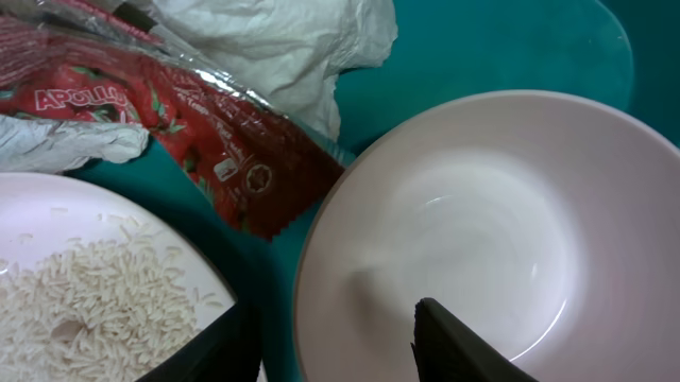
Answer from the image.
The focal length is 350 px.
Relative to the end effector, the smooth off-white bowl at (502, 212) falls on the right.
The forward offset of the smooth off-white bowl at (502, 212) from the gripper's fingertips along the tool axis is 0.04 m.
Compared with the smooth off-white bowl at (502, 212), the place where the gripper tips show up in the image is lower.
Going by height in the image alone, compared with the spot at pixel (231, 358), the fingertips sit higher.
